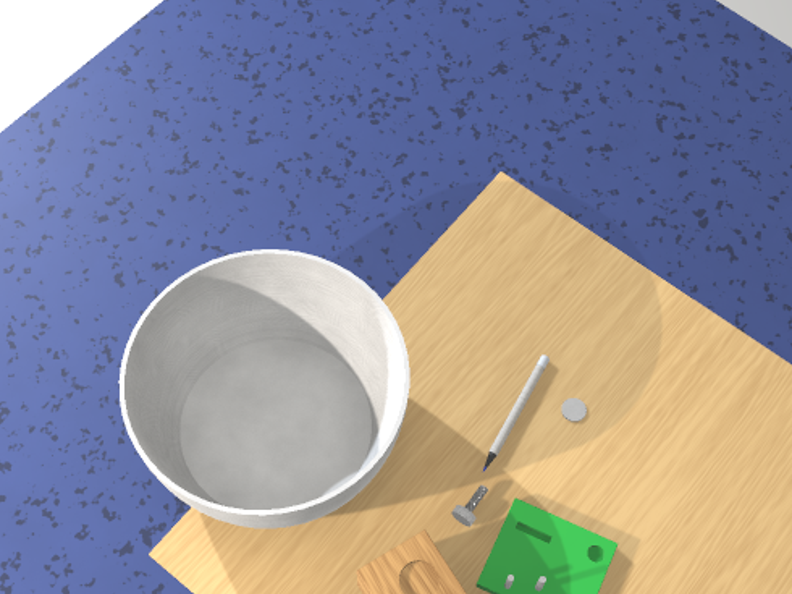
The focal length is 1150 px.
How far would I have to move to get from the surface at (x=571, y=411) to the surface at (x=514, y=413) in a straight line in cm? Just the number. 4.9
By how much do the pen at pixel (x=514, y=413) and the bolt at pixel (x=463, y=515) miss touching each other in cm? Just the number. 1.4
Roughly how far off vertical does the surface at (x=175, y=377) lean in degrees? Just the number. 22
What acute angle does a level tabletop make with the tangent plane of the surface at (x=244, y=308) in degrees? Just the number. 72
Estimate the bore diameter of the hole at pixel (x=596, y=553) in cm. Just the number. 1.4
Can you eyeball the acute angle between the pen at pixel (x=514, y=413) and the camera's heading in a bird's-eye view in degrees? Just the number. 27
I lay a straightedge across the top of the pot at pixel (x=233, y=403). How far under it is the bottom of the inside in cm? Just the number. 10.5
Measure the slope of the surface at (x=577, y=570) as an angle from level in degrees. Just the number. 0
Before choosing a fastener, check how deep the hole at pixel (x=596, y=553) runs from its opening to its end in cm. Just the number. 0.6
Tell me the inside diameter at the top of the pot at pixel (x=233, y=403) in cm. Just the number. 21.4
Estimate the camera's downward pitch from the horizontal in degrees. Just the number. 62
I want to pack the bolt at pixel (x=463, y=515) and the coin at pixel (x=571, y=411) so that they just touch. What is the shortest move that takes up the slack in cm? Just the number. 9.7
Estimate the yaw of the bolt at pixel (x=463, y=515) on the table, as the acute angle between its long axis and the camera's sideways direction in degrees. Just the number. 54
